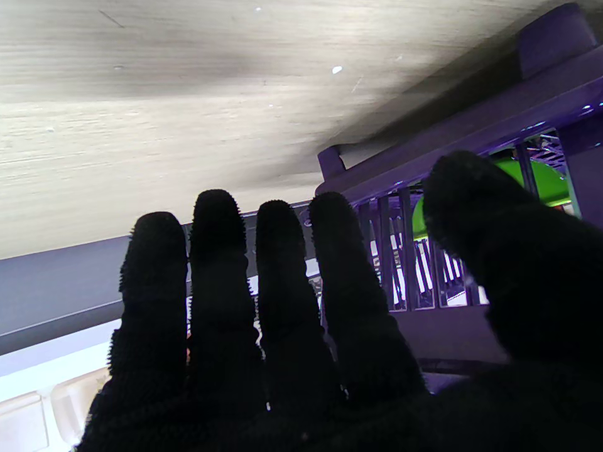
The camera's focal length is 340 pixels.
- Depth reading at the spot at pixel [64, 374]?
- 44.2 cm
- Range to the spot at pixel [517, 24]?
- 20.8 cm
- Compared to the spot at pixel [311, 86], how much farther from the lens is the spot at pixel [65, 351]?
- 24.2 cm
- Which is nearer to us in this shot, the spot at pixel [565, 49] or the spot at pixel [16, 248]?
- The spot at pixel [565, 49]
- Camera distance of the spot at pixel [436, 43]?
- 20.2 cm
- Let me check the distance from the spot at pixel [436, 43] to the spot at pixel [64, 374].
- 55.7 cm
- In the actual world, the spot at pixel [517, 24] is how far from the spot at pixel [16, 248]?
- 49.8 cm
